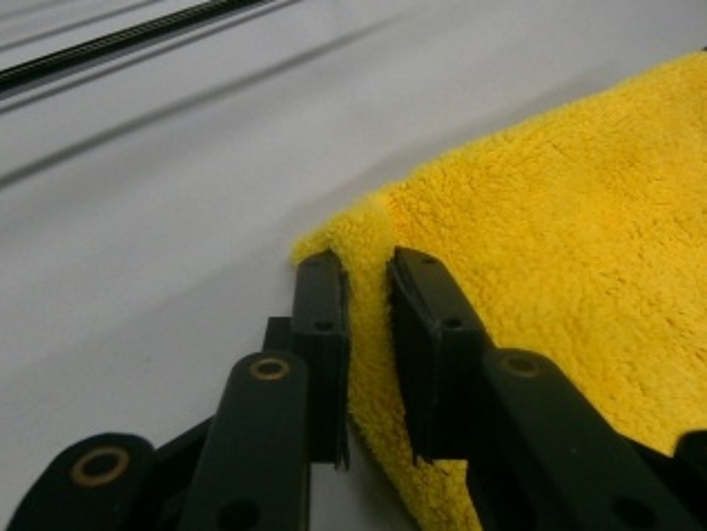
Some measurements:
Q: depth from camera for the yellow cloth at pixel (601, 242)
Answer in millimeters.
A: The depth of the yellow cloth at pixel (601, 242) is 118 mm.
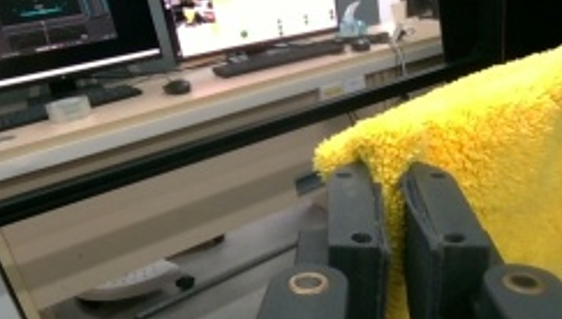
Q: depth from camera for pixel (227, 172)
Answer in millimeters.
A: The depth of pixel (227, 172) is 1485 mm.
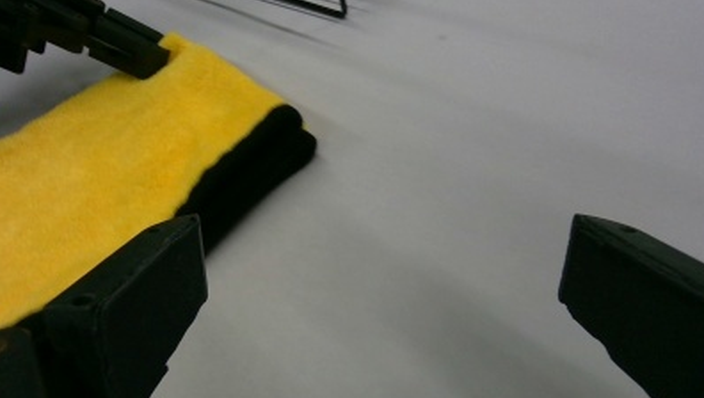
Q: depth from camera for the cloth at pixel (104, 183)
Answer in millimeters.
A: The depth of the cloth at pixel (104, 183) is 187 mm.
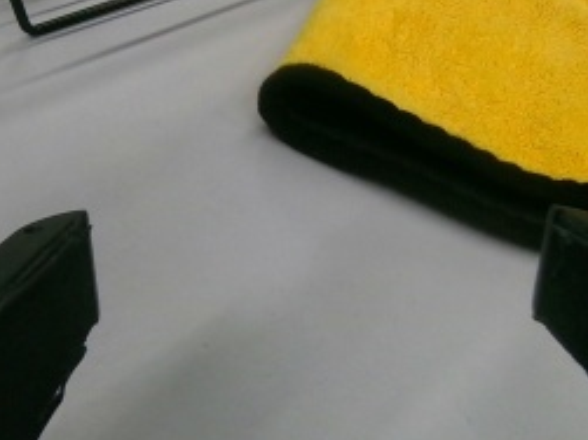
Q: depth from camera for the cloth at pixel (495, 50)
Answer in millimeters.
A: The depth of the cloth at pixel (495, 50) is 211 mm.
